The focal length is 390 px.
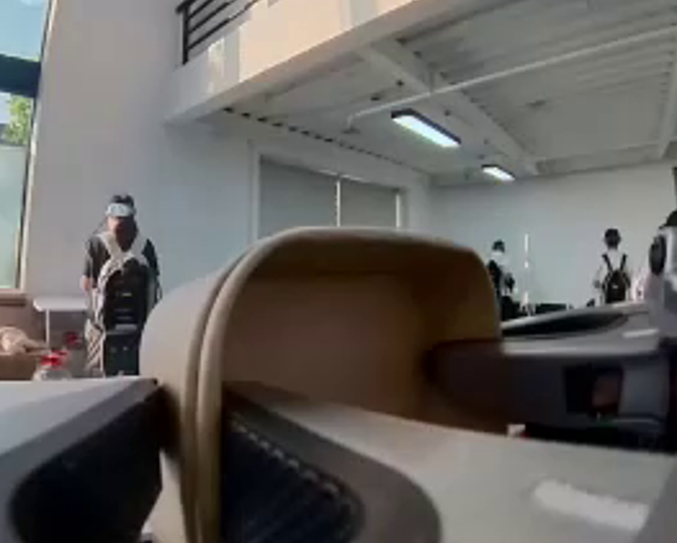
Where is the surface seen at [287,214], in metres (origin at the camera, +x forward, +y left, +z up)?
(4.407, 0.557, 0.630)

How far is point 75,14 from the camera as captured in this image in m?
2.213

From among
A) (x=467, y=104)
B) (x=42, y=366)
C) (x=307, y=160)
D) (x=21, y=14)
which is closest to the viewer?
(x=42, y=366)

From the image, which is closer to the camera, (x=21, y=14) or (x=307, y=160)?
(x=21, y=14)

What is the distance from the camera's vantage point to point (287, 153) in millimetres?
4190

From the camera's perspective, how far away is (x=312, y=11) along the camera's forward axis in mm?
1934

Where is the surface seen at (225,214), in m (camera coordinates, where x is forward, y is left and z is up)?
(3.582, 1.046, 0.525)

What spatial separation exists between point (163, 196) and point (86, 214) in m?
0.718

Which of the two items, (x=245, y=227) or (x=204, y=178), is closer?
(x=204, y=178)

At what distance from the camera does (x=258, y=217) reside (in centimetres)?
395.5

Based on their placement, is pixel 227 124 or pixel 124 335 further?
pixel 227 124

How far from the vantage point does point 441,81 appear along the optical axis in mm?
2909

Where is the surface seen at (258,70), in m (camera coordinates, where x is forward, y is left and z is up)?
(2.218, 0.430, 1.253)

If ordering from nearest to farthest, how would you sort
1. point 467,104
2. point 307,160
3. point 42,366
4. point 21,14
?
1. point 42,366
2. point 21,14
3. point 467,104
4. point 307,160

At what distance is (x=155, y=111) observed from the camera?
2.892 m

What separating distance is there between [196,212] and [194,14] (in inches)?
74.32

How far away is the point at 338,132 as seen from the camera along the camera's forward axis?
170.88 inches

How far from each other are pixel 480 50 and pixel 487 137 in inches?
77.09

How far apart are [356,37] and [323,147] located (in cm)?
280.9

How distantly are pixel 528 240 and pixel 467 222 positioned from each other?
0.931 metres

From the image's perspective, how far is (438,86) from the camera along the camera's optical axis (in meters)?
2.852

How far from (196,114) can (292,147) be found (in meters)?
1.570

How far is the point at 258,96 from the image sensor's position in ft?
10.289
